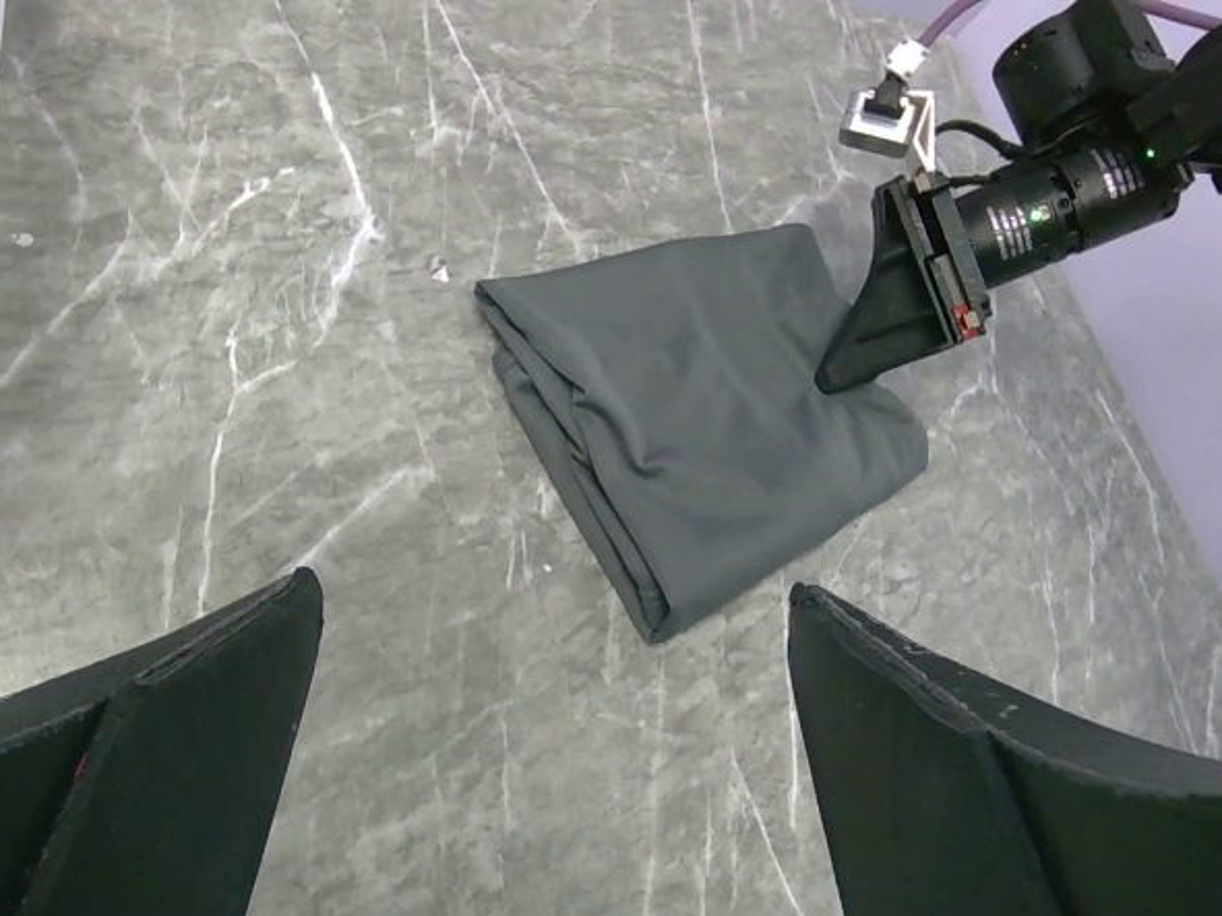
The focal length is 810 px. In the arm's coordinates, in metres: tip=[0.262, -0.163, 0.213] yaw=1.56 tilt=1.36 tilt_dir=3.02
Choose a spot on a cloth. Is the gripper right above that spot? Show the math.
Cloth: at (654, 367)
Going straight down, the gripper lands at: (330, 744)
Gap right in the image ≈ 0.137 m
Gap up in the image ≈ 0.206 m
Image right, in the arm's axes = (cos(yaw), sin(yaw)) = (cos(1.56), sin(1.56)) = (0.011, 1.000)
Image up, in the arm's axes = (-sin(yaw), cos(yaw)) = (-1.000, 0.011)
Move = gap right × image right + gap up × image up = 0.137 × (0.011, 1.000) + 0.206 × (-1.000, 0.011) = (-0.204, 0.139) m
Goal = tip + move = (0.262, -0.163) + (-0.204, 0.139) = (0.058, -0.024) m
Distance to move = √((-0.204)² + 0.139²) = 0.247 m
Lined up (within 0.02 m)? 0.247 ≥ 0.02, so no
